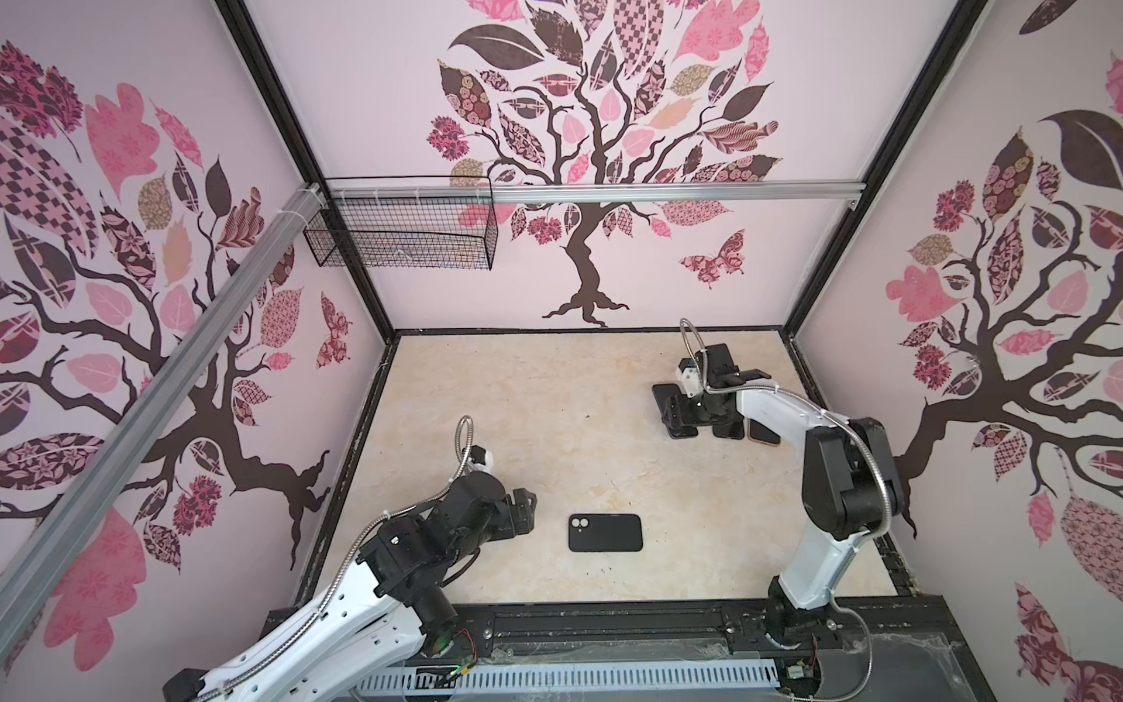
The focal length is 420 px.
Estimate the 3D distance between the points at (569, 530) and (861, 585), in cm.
56.6
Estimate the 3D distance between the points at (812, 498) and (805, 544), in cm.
10.6
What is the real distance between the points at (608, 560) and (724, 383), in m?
0.416
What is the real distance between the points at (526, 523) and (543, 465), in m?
0.315
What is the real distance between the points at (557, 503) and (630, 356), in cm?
45.7
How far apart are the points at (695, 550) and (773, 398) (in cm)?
39.2
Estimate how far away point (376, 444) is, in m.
1.004
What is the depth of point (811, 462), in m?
0.526
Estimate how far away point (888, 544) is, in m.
0.906
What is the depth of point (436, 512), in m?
0.544
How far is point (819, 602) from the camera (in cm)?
63.2
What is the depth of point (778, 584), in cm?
67.3
